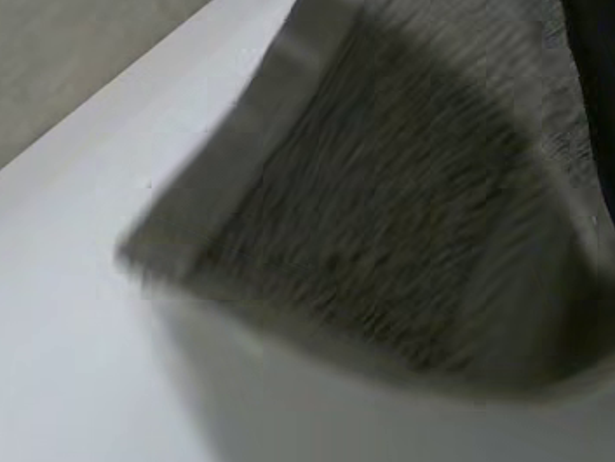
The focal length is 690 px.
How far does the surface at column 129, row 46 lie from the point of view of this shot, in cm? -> Approx. 59.3 cm
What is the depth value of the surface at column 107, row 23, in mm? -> Approx. 579 mm
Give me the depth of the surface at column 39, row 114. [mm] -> Approx. 576 mm
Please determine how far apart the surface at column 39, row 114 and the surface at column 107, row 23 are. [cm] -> Approx. 9.9 cm
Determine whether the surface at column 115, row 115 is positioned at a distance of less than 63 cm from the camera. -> Yes
